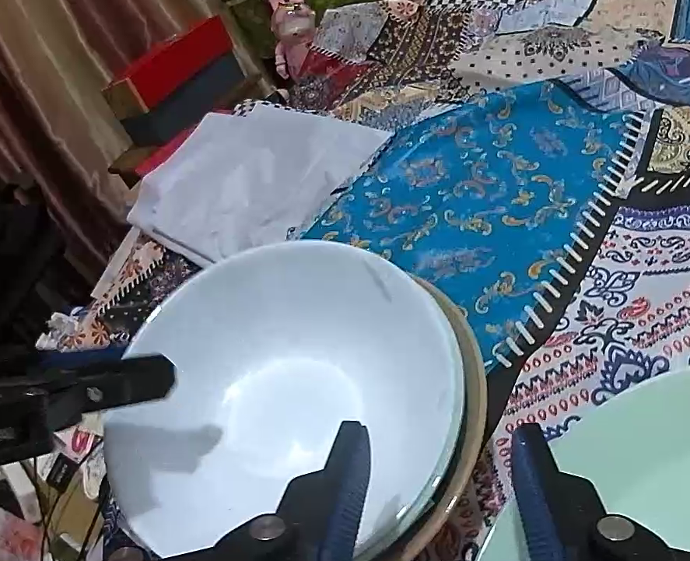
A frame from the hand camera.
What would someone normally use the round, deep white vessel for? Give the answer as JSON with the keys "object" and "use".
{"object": "bowl", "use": "holding or serving food"}
closest to cam between the spot at [651, 131] and the spot at [613, 390]?
The spot at [613, 390]
Judge whether the white bowl located at [287, 382] lies more than 10 in away from the camera. (yes/no)
No
distance camera the spot at [271, 113]
29 in
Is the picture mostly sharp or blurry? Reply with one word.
Sharp
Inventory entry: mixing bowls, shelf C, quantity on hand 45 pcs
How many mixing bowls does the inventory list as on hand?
The inventory lists 45 pcs of mixing bowls on hand.
From the camera's viewpoint, is the folded white cloth located at [248, 180] closer in than the spot at [61, 538]? (yes/no)
No
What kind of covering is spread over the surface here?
It is a colourful cloth with a patchwork-style print of many different patterns.
